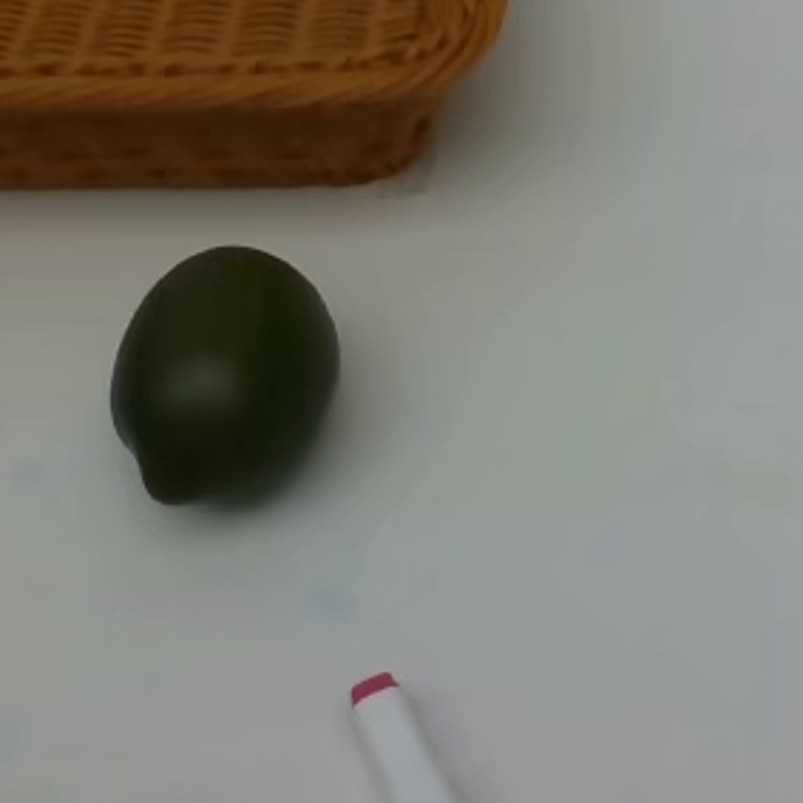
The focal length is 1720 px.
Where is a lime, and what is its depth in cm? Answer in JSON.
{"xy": [225, 373], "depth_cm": 43.8}
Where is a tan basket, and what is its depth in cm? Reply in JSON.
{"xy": [41, 126], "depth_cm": 52.8}
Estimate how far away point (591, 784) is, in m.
0.408
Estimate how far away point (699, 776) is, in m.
0.409
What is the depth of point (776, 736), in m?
0.415
